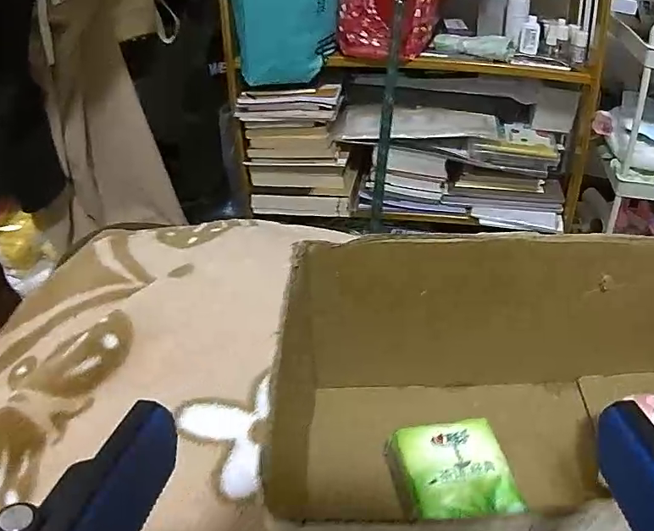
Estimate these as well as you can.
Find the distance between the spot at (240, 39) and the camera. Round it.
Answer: 87 centimeters
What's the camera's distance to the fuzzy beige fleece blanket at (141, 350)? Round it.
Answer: 36 centimeters
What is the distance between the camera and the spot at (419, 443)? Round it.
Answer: 24 centimeters
